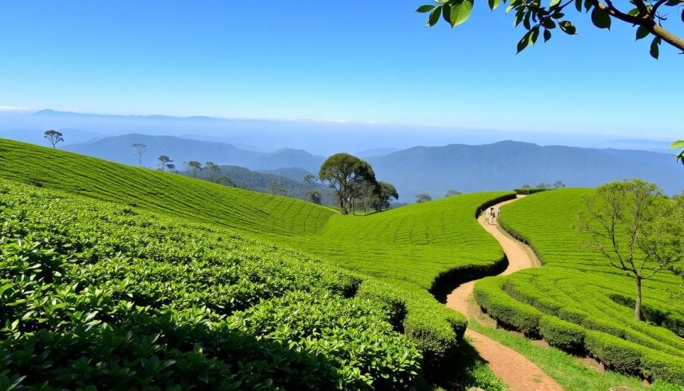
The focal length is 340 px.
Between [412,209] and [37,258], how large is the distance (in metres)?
47.1

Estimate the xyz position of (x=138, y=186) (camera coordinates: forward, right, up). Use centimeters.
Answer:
(3127, -1933, 88)

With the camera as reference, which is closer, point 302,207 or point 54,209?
point 54,209

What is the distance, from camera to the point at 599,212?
21109 millimetres

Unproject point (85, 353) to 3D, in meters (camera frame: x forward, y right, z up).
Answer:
(3.08, -2.38, -1.47)

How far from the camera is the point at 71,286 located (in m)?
4.55

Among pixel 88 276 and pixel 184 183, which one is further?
pixel 184 183

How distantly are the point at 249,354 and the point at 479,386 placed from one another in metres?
8.44

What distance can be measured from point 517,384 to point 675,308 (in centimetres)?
1614

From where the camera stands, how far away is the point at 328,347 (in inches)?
208

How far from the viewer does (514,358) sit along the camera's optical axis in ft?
43.3

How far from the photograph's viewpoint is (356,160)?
65.7 metres

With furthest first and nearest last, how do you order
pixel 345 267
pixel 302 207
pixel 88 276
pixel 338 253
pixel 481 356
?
pixel 302 207
pixel 338 253
pixel 345 267
pixel 481 356
pixel 88 276

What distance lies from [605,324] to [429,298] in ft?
27.3

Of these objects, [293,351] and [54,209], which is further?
[54,209]

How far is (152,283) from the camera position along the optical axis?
20.3 ft

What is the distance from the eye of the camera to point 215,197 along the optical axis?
126ft

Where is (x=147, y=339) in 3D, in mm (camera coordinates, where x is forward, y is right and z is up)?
(3410, -1993, -1476)

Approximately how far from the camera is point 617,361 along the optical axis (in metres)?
13.2

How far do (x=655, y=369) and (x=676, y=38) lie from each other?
48.2 ft

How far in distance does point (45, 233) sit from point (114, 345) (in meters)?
5.81

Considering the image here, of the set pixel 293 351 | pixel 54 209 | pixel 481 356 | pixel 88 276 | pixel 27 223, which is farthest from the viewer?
pixel 481 356

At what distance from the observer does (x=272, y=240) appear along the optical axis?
2587cm
